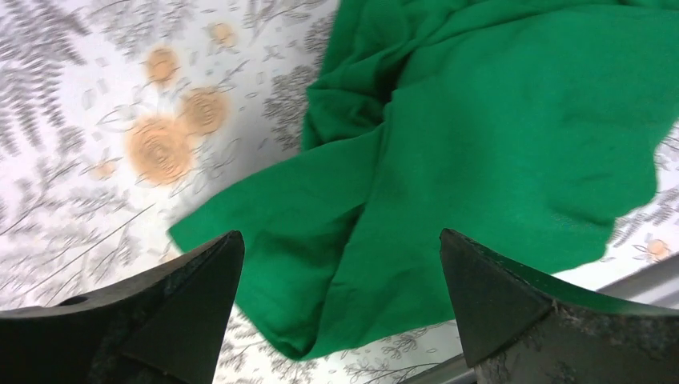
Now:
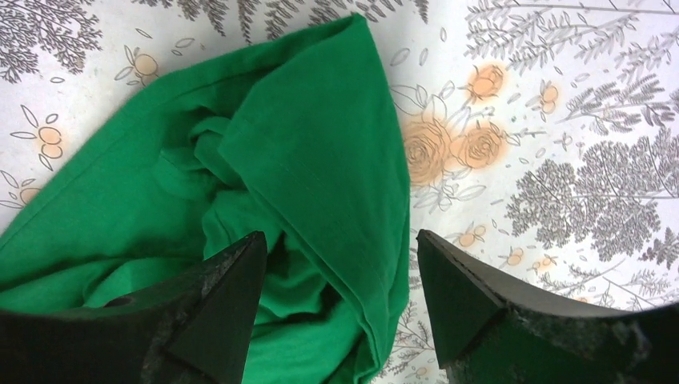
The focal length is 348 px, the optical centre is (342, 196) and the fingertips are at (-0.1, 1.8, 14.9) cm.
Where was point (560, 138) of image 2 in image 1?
[266, 53]
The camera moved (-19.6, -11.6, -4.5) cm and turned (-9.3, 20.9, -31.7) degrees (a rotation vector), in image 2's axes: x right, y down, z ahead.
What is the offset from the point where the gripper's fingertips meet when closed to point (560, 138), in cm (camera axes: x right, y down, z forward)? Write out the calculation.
Match in image 1: (266, 53)
Lens distortion: small
With the camera's turn undone = (266, 53) rotated by (9.3, -20.9, 31.7) degrees = (238, -101)
Shift in x = 238 - 560 = -322 px
Pixels from centre = 238 - 342 = -104 px
Depth = (focal length * move right - pixels from centre * move ahead) / shift = (348 * (-19.6) - (-104) * (-4.5)) / (-322) = (-6820.8 - 468) / (-322) = -7288.8 / (-322) = 22.6 cm
Right of the camera ≈ 14.4 cm
Down from the camera ≈ -3.8 cm
Offset = (right, down, depth) - fingertips = (14.4, -3.8, 22.6) - (-0.1, 1.8, 14.9) = (14.5, -5.6, 7.7) cm
Between the fingers? no
